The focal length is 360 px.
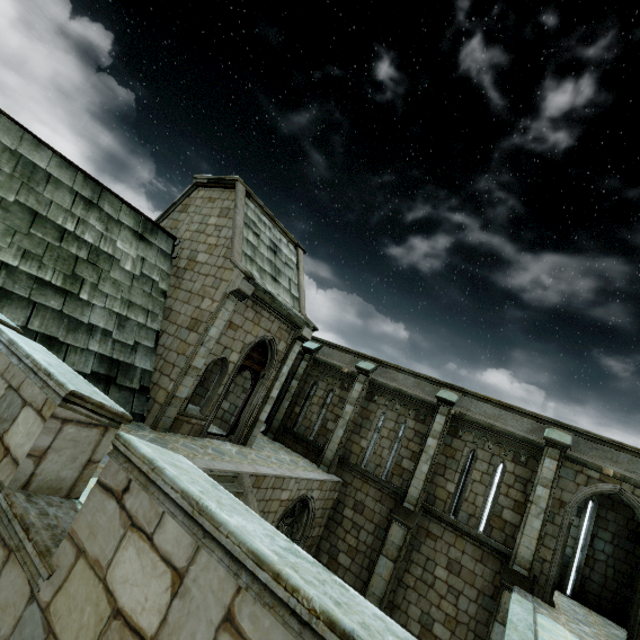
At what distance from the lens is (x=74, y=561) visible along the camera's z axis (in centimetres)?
231

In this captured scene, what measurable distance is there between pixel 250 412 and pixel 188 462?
10.2 m

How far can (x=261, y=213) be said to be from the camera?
45.5 feet

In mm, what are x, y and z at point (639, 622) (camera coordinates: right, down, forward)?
(8526, 8068, 9505)

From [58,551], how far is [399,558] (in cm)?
1264

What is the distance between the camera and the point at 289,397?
1727 centimetres

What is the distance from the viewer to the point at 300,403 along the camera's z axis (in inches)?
682

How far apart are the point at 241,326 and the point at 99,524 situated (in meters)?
9.32

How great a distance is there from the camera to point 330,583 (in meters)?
1.94

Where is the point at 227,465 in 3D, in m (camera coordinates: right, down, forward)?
(-2.42, 3.82, 9.62)

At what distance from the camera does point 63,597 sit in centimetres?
223

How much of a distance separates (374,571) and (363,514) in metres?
1.93

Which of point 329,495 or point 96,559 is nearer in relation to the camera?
point 96,559

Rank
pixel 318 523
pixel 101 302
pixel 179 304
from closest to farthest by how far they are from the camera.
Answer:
pixel 101 302 < pixel 179 304 < pixel 318 523

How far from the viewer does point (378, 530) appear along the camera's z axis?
44.5 ft

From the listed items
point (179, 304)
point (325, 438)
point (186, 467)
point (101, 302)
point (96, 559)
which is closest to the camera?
point (96, 559)

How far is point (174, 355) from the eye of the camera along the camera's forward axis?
35.0ft

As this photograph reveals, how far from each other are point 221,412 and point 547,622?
11521 millimetres

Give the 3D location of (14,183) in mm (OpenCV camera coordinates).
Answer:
(-7201, -3232, 8689)

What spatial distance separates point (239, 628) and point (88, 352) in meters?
9.33

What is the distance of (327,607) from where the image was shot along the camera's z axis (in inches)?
61.3

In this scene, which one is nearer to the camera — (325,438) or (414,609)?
(414,609)

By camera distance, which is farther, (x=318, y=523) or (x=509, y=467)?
(x=318, y=523)
